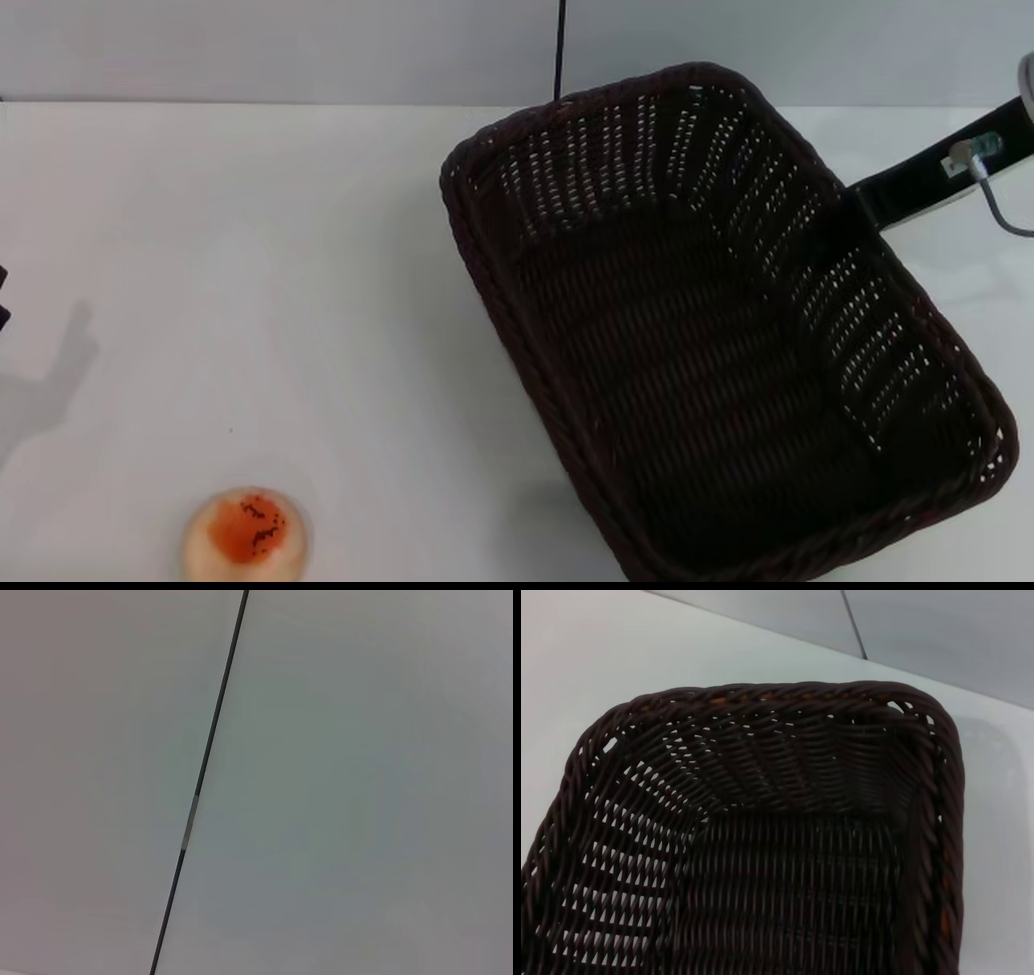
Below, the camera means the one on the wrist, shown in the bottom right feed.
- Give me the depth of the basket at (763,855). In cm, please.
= 28.9
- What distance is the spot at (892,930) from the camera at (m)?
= 0.252
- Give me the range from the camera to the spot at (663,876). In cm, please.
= 29.0
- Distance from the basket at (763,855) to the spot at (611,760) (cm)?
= 10.1
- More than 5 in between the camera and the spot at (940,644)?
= Yes
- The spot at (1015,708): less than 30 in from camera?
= Yes
